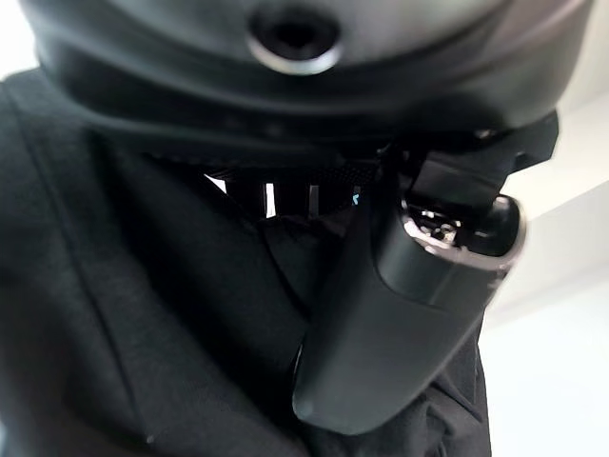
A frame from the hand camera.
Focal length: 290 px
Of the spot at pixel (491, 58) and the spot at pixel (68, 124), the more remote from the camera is the spot at pixel (68, 124).
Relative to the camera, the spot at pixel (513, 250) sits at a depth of 2.4 inches.
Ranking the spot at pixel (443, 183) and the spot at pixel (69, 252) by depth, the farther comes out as the spot at pixel (69, 252).
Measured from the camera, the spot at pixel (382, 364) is 3.1 inches away.
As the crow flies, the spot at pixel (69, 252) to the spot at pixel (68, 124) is 1.6 inches.
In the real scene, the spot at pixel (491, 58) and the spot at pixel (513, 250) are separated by 1.5 inches, point to point.
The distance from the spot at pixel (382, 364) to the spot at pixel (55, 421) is 3.8 inches.
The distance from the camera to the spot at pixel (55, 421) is 3.3 inches.
